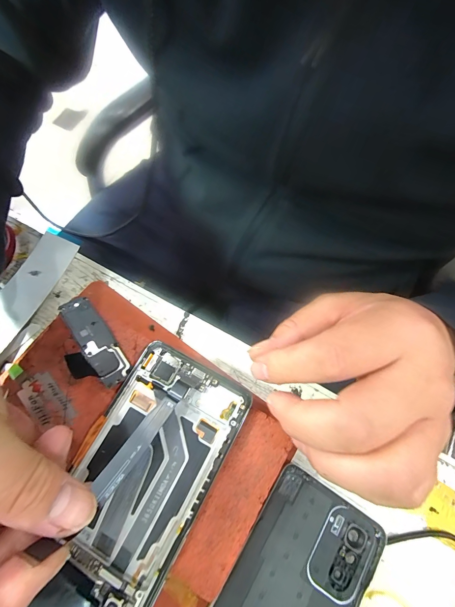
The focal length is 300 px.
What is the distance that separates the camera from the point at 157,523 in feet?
0.550

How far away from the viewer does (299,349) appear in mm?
149

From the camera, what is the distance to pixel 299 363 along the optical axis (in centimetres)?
14.6

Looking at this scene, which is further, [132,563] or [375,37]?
[132,563]

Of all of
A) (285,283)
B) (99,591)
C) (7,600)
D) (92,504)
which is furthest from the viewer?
(285,283)

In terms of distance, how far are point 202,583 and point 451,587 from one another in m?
0.160

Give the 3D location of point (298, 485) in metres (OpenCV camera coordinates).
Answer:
(0.046, 0.117, 0.195)

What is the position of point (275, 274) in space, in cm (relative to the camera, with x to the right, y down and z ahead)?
(5.3, -3.1, 33.2)

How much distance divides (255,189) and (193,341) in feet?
0.429

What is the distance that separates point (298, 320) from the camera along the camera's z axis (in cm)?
18.6

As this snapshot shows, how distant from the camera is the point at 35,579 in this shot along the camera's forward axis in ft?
0.367

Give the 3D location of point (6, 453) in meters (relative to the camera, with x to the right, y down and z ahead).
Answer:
(-0.083, 0.056, 0.114)

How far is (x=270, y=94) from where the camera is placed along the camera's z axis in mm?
168

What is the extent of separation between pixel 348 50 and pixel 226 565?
0.885ft

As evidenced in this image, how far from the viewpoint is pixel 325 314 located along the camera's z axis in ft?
0.610

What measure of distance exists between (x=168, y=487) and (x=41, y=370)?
110mm

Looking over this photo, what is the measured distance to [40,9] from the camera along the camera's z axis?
19.6cm

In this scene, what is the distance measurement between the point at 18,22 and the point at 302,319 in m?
0.263

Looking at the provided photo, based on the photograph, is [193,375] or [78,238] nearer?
[193,375]

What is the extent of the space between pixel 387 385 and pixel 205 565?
0.137m

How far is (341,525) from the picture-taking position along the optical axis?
19.0 centimetres

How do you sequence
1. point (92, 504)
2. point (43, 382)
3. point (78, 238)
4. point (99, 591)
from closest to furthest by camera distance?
point (92, 504) → point (99, 591) → point (43, 382) → point (78, 238)

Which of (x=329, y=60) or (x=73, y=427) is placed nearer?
(x=329, y=60)
